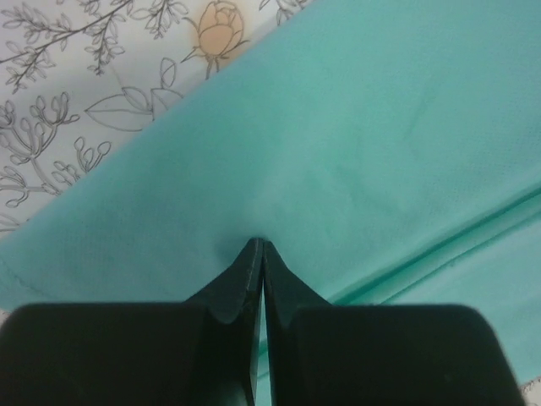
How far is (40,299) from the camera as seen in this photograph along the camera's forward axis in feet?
0.49

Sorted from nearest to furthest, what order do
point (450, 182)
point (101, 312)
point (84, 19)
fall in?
1. point (101, 312)
2. point (84, 19)
3. point (450, 182)

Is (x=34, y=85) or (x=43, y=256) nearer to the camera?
(x=34, y=85)

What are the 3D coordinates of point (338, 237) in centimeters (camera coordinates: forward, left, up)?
(14.8, -3.3, -1.4)

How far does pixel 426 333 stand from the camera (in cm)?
3.2

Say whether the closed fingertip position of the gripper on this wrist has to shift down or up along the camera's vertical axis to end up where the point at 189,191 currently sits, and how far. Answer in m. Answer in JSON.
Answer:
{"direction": "up", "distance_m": 0.024}

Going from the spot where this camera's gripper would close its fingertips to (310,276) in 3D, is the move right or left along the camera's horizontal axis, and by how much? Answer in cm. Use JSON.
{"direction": "right", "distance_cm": 2.3}

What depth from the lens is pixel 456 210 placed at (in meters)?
0.14

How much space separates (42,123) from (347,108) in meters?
0.12

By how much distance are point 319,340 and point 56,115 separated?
138 millimetres

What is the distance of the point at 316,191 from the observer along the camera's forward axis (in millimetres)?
142

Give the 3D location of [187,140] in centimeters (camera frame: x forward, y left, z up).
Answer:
(13.2, 3.0, 2.6)

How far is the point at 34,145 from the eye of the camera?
0.431 ft

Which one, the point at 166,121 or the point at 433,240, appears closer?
the point at 166,121

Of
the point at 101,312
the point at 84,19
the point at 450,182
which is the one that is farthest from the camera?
the point at 450,182

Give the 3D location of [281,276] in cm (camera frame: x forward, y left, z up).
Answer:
(9.9, -0.5, -2.1)

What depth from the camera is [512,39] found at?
0.12m

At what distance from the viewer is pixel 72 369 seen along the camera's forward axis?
0.098 ft

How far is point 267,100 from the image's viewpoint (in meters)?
0.13

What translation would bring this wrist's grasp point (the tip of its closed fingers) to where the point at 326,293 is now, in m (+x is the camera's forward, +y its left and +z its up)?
(0.008, -0.031, -0.023)

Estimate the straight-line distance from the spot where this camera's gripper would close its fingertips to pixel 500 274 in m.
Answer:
0.12

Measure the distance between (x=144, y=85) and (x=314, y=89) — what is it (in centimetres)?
6.5

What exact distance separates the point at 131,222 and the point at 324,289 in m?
0.09

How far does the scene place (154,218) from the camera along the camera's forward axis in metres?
0.14

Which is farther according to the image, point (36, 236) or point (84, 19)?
point (36, 236)

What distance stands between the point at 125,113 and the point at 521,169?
166 millimetres

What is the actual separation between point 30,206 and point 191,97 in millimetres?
85
